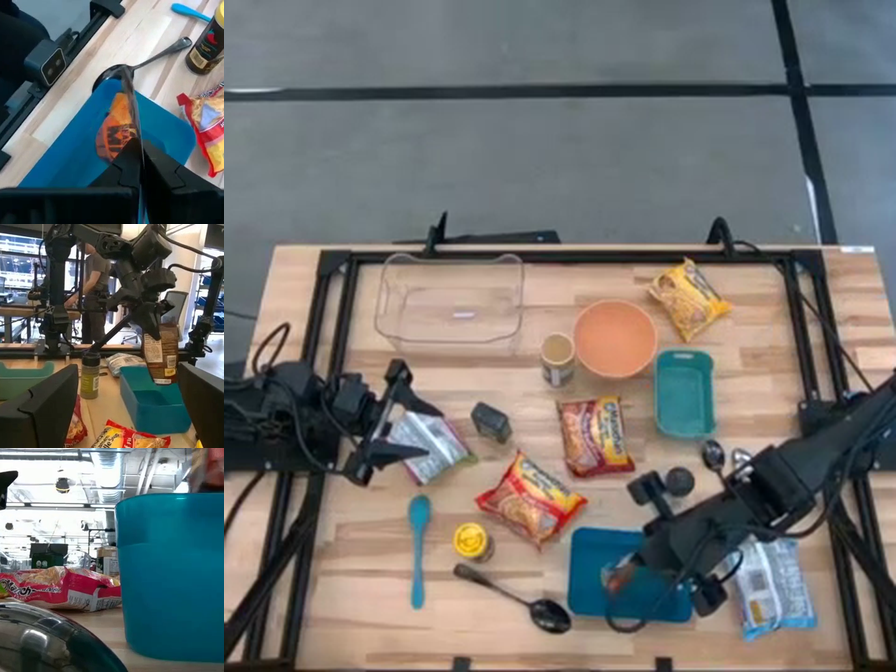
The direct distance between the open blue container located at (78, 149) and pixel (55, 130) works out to 4 centimeters.
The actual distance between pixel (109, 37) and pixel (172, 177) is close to 32 centimeters.
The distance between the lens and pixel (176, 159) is 23 centimeters.
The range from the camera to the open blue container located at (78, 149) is 27 centimeters.
